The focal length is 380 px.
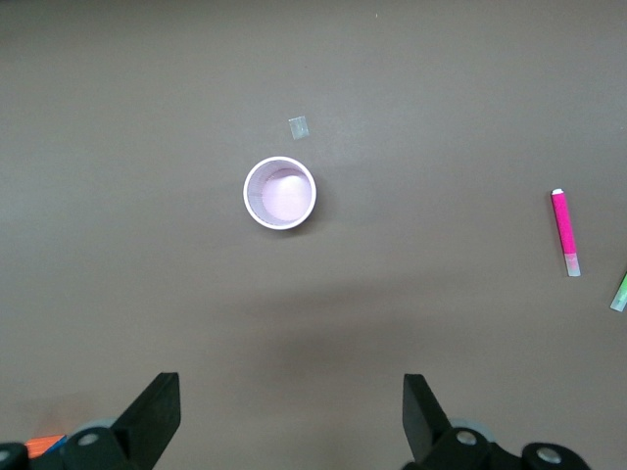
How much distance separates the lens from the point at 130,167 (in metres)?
0.56

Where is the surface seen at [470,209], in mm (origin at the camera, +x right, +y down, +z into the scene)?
(224, -44, 551)

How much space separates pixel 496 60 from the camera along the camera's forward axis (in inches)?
20.67

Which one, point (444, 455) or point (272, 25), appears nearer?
point (444, 455)

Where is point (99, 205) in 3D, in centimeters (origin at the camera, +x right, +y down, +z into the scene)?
(-32.7, -5.1, 56.9)

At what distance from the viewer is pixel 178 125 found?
21.67 inches

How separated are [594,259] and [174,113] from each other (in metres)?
0.65

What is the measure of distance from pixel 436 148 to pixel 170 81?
0.39m

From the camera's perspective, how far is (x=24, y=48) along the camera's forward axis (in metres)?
0.55

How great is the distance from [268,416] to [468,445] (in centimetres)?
56.2

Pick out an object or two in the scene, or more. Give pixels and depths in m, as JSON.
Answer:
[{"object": "pink cup", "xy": [280, 193], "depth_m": 0.539}]

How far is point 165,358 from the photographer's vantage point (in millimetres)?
595

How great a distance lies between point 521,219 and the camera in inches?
21.67

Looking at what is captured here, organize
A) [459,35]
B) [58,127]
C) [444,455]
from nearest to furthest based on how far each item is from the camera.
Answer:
[444,455] → [459,35] → [58,127]

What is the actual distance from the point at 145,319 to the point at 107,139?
278 millimetres

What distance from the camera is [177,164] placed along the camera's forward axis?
557mm

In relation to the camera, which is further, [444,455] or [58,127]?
[58,127]

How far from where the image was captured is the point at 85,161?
56.1cm
